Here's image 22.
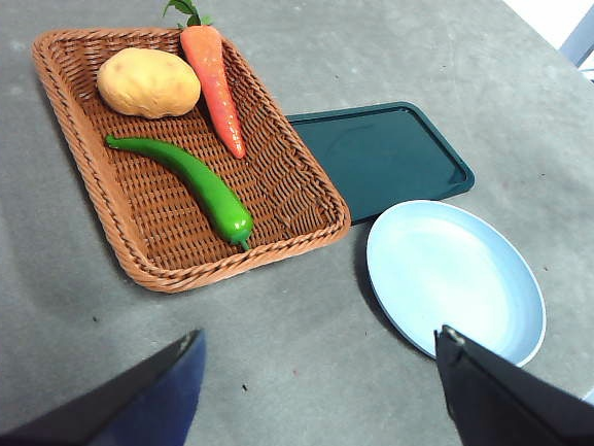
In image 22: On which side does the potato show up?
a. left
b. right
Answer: a
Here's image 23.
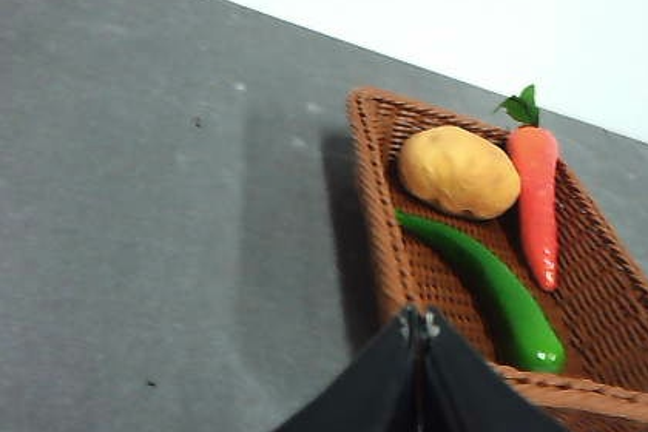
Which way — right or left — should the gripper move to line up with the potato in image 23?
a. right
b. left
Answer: a
